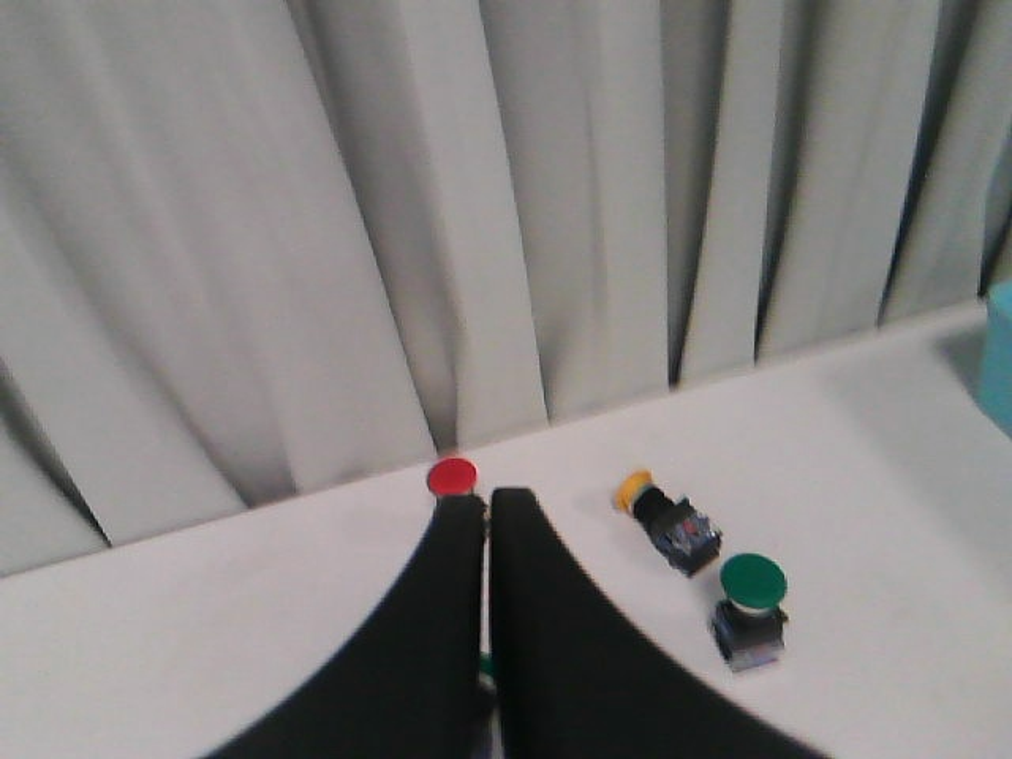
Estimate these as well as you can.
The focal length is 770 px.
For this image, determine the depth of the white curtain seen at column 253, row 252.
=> About 52.3 cm.
